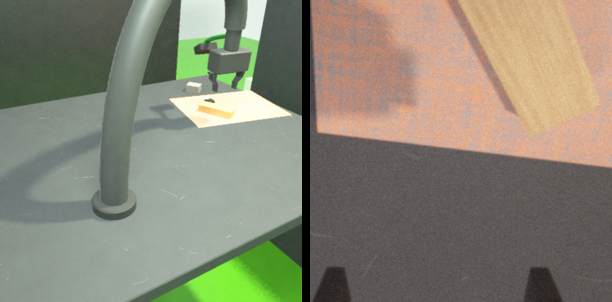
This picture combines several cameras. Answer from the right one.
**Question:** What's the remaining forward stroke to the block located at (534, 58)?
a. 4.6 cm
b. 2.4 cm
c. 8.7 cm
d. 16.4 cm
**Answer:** c.

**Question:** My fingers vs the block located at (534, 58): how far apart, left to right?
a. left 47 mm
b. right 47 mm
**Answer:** b.

